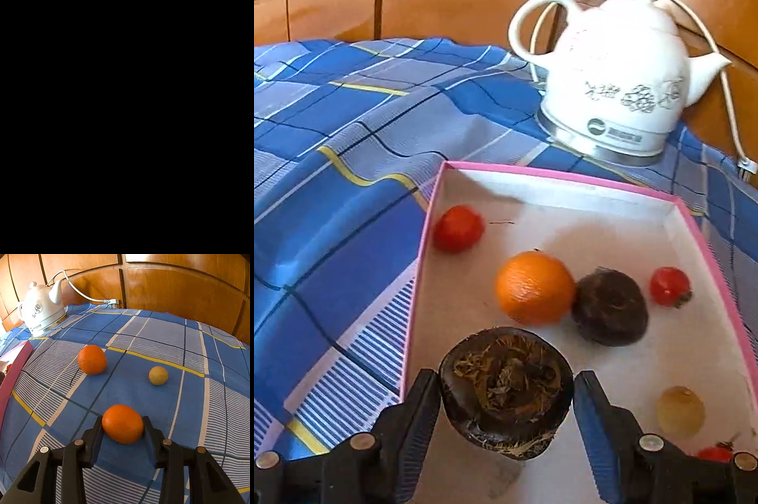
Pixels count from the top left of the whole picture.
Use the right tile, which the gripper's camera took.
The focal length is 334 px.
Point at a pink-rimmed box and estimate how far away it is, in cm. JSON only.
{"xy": [698, 348], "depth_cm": 18.6}
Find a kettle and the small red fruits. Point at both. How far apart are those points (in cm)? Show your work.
Kettle: pixel (621, 80), depth ≈ 24.2 cm
Small red fruits: pixel (456, 229), depth ≈ 18.8 cm
Difference in the image plane ≈ 20.1 cm
Depth difference = 24.2 - 18.8 = 5.4 cm
Straight-line distance = √(difference in the image plane² + depth difference²) = √(20.1² + 5.4²) = 20.8 cm
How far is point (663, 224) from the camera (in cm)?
24.6
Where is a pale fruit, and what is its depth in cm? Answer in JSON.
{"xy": [680, 410], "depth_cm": 13.8}
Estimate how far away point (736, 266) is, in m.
0.246
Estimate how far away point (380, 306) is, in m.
0.175
